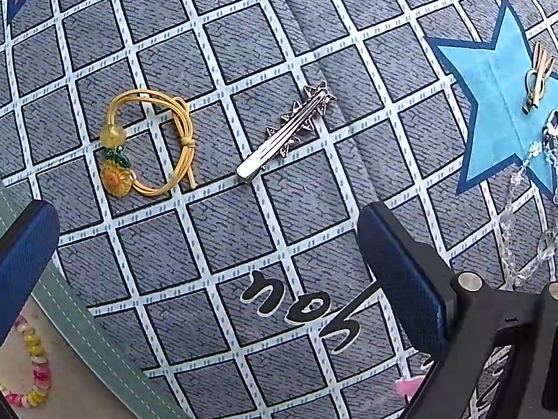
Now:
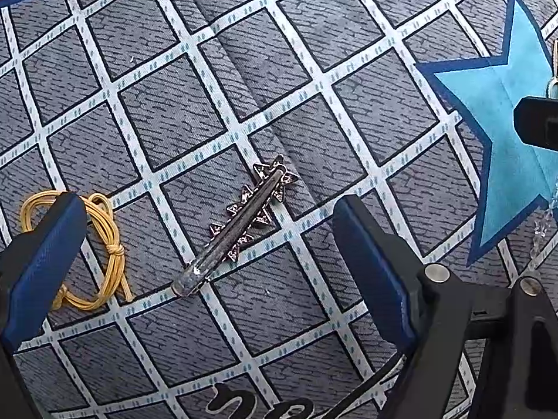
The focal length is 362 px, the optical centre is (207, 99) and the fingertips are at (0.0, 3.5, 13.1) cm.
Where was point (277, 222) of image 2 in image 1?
[316, 132]
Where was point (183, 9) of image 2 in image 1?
out of view
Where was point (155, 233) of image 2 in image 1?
[222, 133]
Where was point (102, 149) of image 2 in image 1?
[186, 65]
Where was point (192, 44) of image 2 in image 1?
out of view
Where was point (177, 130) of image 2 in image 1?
[248, 56]
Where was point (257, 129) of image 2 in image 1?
[307, 63]
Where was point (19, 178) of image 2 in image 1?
[104, 84]
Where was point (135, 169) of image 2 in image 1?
[212, 82]
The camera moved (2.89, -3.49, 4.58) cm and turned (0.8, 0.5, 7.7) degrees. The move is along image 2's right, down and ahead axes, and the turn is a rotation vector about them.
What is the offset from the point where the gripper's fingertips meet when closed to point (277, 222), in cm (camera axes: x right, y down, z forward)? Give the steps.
Match in image 1: (316, 132)
Lens distortion: small
Corrected for the turn = (316, 132) rotated by (-0.8, -0.5, -7.7) degrees = (316, 122)
Disparity in y = 122 - 222 = -100 px
Pixels from centre = 122 - 99 = 23 px
Depth = (focal length * move down - pixels from centre * move ahead) / disparity = (362 * (-3.49) - 23 * 4.58) / (-100) = (-1263.38 - 105.34) / (-100) = -1368.72 / (-100) = 13.7 cm
Right of the camera ≈ 2.8 cm
Down from the camera ≈ 4.9 cm
Offset = (right, down, depth) - fingertips = (2.8, 4.9, 13.7) - (0.0, 3.5, 13.1) = (2.8, 1.4, 0.6) cm
If I closed now, would that point be between the fingertips? maybe
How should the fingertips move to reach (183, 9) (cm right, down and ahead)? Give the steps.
Match in image 1: out of view, so can't triangulate
Estimated depth ≈ 15.9 cm
Right of the camera = (x - centre x) * depth / focal length = (183 - 207) * 15.9 / 362 = -1.1 cm
Down from the camera = (y - centre y) * depth / focal length = (9 - 99) * 15.9 / 362 = -4.0 cm
Offset = (right, down, depth) - fingertips = (-1.1, -4.0, 15.9) - (0.0, 3.5, 13.1) = (-1.1, -7.5, 2.8) cm
If I closed now, would that point be between the fingertips? no
